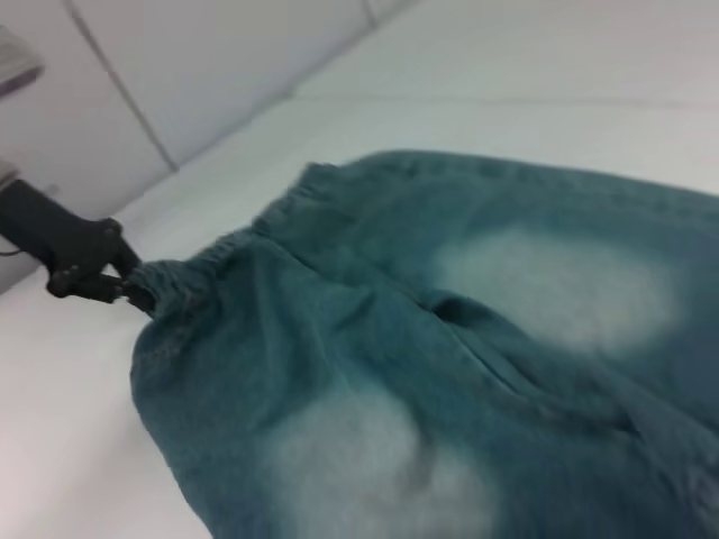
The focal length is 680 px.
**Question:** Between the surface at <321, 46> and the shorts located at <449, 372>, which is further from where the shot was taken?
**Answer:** The surface at <321, 46>, by depth.

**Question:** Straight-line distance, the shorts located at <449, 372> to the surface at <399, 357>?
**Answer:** Around 35 mm.

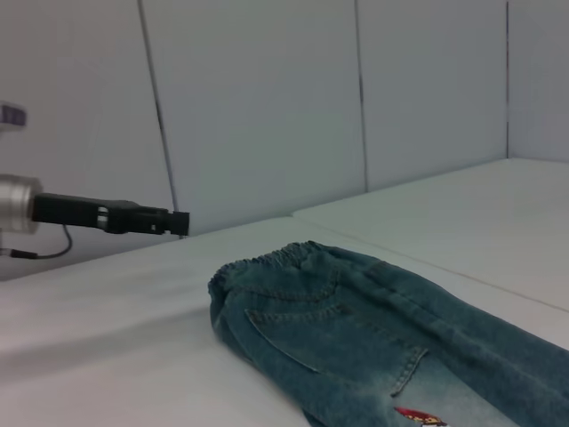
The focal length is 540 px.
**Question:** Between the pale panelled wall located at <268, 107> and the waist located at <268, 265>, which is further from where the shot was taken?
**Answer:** The pale panelled wall, by depth.

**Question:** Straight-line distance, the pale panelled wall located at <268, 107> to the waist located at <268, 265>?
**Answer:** Around 412 mm.

